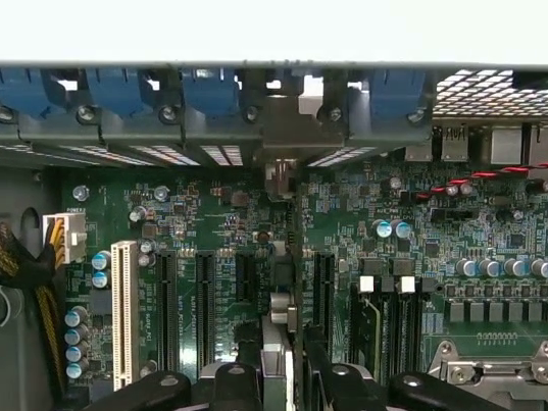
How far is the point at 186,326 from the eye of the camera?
0.677 feet

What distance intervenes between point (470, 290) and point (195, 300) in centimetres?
14.4

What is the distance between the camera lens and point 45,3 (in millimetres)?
55

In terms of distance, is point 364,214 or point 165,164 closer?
point 165,164

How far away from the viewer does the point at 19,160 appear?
5.67 inches

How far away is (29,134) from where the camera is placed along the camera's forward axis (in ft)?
0.312

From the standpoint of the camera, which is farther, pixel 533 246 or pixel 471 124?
pixel 533 246

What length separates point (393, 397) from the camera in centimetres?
10.0

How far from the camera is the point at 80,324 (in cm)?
20.0

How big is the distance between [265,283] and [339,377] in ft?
0.348

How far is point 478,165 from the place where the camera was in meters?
0.209

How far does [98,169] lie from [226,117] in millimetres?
130

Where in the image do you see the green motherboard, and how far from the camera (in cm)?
[422, 263], 21.3 cm

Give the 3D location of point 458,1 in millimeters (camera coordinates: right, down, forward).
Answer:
(27, -29, 59)

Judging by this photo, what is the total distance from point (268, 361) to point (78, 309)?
0.124 metres

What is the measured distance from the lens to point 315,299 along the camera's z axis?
0.680 ft

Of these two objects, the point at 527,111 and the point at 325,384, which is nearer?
the point at 325,384

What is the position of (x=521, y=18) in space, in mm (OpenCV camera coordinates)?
(36, -27, 60)

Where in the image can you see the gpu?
(278,319)
